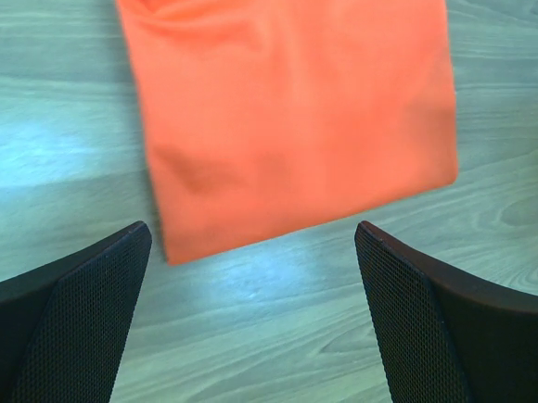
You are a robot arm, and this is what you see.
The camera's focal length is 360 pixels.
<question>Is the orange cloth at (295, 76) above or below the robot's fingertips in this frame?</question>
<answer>above</answer>
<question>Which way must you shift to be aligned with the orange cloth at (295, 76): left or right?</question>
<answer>right</answer>
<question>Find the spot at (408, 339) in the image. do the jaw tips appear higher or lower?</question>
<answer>higher</answer>
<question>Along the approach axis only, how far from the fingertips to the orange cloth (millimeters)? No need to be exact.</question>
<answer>about 122 millimeters</answer>
